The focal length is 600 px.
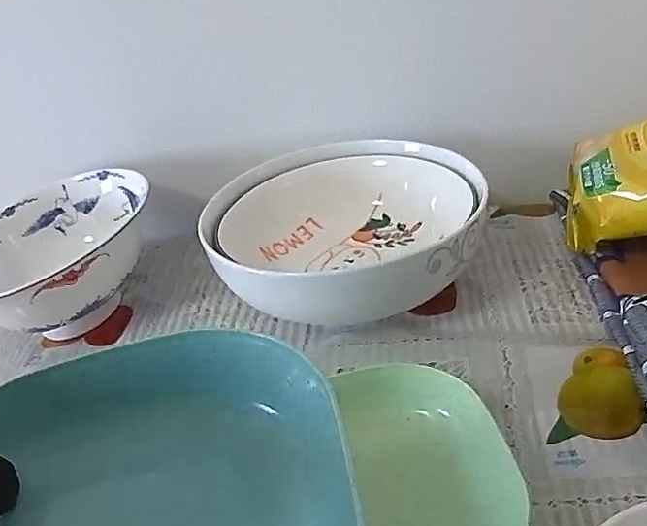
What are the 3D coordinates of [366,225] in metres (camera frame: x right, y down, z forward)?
(0.033, -0.030, 0.476)

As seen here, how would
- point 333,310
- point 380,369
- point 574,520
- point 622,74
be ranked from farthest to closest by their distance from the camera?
point 622,74, point 333,310, point 380,369, point 574,520

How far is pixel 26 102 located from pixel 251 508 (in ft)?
1.58

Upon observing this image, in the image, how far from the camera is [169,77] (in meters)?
0.48

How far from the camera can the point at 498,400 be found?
32.1cm

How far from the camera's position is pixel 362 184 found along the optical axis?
1.588 feet

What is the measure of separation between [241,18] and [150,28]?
7.5 centimetres

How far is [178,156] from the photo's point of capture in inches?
20.54

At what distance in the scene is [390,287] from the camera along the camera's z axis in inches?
13.54

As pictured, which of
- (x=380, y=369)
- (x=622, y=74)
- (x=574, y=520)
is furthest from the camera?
(x=622, y=74)

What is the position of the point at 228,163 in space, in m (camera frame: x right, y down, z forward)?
(-0.083, -0.090, 0.524)

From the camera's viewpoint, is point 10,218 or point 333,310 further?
point 10,218

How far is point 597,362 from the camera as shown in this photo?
0.32 m

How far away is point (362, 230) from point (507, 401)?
0.20m

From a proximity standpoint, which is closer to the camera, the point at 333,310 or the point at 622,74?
the point at 333,310

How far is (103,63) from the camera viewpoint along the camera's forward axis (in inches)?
18.85

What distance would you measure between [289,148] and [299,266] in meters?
0.13

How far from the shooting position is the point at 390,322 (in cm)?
39.3

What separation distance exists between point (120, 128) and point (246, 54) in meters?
0.13

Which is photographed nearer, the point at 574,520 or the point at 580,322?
the point at 574,520

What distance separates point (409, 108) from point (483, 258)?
146mm

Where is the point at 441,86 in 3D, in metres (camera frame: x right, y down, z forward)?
(0.095, -0.151, 0.482)

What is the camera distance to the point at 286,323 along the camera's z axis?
0.41m
